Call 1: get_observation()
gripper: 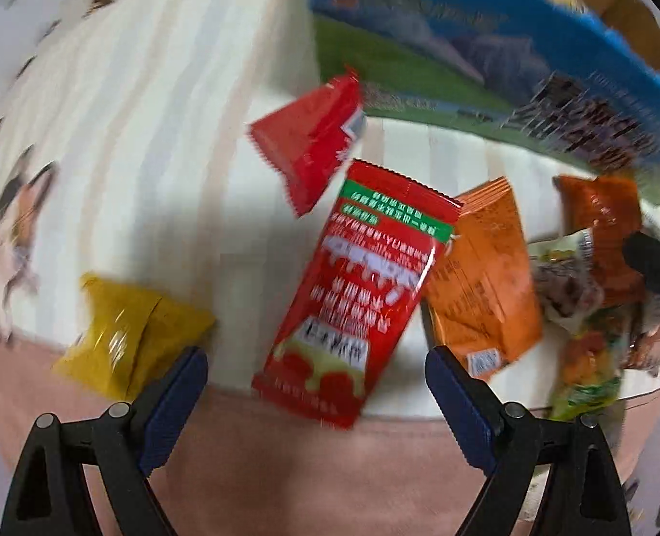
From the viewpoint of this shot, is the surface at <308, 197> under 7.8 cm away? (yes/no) No
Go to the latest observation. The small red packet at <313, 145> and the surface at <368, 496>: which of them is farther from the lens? The surface at <368, 496>
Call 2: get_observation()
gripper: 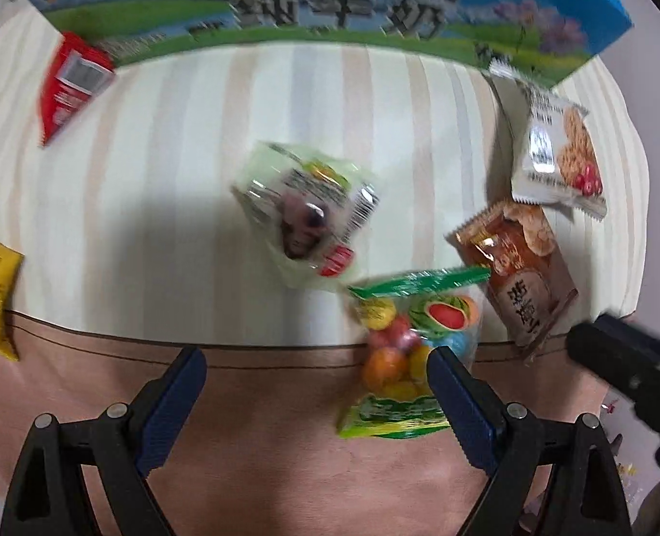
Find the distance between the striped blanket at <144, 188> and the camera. About 11.2 cm
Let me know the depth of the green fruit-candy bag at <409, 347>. About 12.2 cm
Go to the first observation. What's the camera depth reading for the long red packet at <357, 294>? About 11.8 cm
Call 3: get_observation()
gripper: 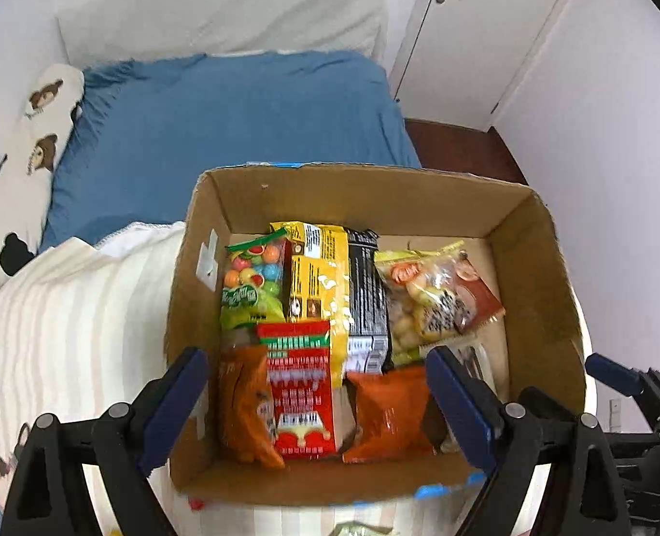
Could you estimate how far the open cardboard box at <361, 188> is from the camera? About 25.3 cm
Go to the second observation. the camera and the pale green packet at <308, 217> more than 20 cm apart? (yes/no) No
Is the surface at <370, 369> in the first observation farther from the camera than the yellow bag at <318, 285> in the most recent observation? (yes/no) No
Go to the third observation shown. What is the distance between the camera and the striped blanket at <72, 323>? About 22.0 cm
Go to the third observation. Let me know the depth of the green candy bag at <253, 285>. About 25.2 cm
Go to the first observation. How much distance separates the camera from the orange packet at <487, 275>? About 12.4 cm
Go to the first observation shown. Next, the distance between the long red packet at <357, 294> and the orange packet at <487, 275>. About 6.3 cm
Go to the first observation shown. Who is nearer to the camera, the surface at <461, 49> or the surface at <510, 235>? The surface at <461, 49>
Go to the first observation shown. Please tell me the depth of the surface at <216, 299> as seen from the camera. About 13.5 cm
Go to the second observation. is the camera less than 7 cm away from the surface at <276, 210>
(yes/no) No
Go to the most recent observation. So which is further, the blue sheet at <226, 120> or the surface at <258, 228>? The blue sheet at <226, 120>
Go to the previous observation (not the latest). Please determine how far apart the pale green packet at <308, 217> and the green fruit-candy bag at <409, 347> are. About 6.9 cm
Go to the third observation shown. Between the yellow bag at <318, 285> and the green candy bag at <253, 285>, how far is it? About 5.7 cm
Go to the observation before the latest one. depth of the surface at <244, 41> About 11.9 cm
